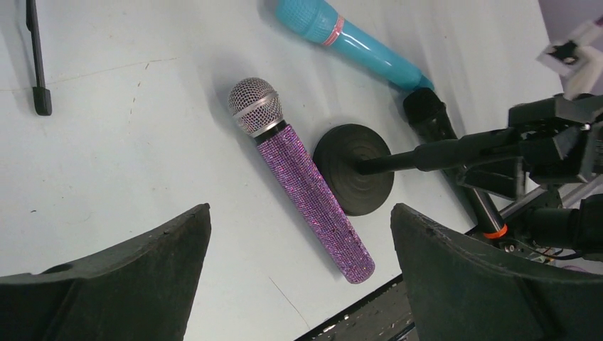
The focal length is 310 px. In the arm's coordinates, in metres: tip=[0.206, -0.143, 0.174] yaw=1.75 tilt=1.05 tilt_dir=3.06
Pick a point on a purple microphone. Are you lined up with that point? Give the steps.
Purple microphone: at (254, 103)
Where the gripper would land if lowered vertically: (229, 209)
Error right in the picture ≈ 0.009 m
Error up in the picture ≈ 0.095 m
Picture right, in the arm's axes = (cos(yaw), sin(yaw)) = (cos(1.75), sin(1.75)) = (-0.178, 0.984)
Picture up, in the arm's axes = (-sin(yaw), cos(yaw)) = (-0.984, -0.178)
Move = error right × picture right + error up × picture up = 0.009 × (-0.178, 0.984) + 0.095 × (-0.984, -0.178) = (-0.095, -0.008) m
Target = tip + move = (0.206, -0.143) + (-0.095, -0.008) = (0.111, -0.151) m
Length of the move = √((-0.095)² + (-0.008)²) = 0.095 m
Lined up (within 0.02 m)? 0.095 ≥ 0.02, so no
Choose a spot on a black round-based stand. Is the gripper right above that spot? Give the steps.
Black round-based stand: at (350, 145)
Where the gripper would land if lowered vertically: (229, 209)
Error right in the picture ≈ 0.132 m
Error up in the picture ≈ 0.074 m
Picture right, in the arm's axes = (cos(yaw), sin(yaw)) = (cos(1.75), sin(1.75)) = (-0.178, 0.984)
Picture up, in the arm's axes = (-sin(yaw), cos(yaw)) = (-0.984, -0.178)
Move = error right × picture right + error up × picture up = 0.132 × (-0.178, 0.984) + 0.074 × (-0.984, -0.178) = (-0.096, 0.117) m
Target = tip + move = (0.206, -0.143) + (-0.096, 0.117) = (0.110, -0.026) m
Length of the move = √((-0.096)² + 0.117²) = 0.151 m
Lined up (within 0.02 m)? 0.151 ≥ 0.02, so no
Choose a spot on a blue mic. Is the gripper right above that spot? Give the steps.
Blue mic: at (313, 19)
Where the gripper would land if lowered vertically: (229, 209)
Error right in the picture ≈ 0.073 m
Error up in the picture ≈ 0.199 m
Picture right, in the arm's axes = (cos(yaw), sin(yaw)) = (cos(1.75), sin(1.75)) = (-0.178, 0.984)
Picture up, in the arm's axes = (-sin(yaw), cos(yaw)) = (-0.984, -0.178)
Move = error right × picture right + error up × picture up = 0.073 × (-0.178, 0.984) + 0.199 × (-0.984, -0.178) = (-0.209, 0.036) m
Target = tip + move = (0.206, -0.143) + (-0.209, 0.036) = (-0.003, -0.107) m
Length of the move = √((-0.209)² + 0.036²) = 0.212 m
Lined up (within 0.02 m)? 0.212 ≥ 0.02, so no
